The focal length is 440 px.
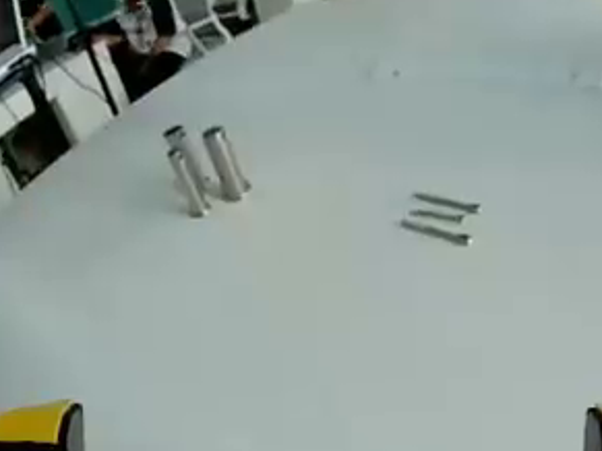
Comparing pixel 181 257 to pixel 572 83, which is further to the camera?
pixel 572 83

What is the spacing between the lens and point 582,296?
207mm

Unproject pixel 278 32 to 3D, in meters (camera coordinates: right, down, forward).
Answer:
(-0.051, -0.418, 0.886)

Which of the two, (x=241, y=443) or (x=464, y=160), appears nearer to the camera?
(x=241, y=443)

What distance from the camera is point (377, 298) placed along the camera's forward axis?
0.829ft

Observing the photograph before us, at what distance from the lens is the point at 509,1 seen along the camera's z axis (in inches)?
28.76

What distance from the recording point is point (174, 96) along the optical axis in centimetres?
69.6

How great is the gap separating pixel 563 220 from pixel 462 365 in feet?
0.428

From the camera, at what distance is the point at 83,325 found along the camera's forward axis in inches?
11.76

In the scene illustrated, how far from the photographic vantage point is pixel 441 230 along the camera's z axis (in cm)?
28.2

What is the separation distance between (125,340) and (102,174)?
309 millimetres

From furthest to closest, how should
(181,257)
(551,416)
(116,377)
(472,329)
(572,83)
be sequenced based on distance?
1. (572,83)
2. (181,257)
3. (116,377)
4. (472,329)
5. (551,416)

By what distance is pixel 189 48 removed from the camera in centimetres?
233.8

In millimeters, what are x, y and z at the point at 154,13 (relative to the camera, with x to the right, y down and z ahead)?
(-836, -1192, 2178)

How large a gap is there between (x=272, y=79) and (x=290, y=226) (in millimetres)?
361

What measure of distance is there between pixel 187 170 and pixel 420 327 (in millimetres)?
224

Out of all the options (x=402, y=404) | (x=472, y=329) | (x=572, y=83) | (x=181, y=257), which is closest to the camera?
(x=402, y=404)

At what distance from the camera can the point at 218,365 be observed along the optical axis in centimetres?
24.2

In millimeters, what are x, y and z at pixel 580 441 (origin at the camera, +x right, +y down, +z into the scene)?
(123, 97, 149)

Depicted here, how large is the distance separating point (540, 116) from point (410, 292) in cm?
24.3

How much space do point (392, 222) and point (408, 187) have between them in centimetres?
4.3

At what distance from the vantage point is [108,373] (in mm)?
256

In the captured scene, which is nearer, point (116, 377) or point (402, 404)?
point (402, 404)
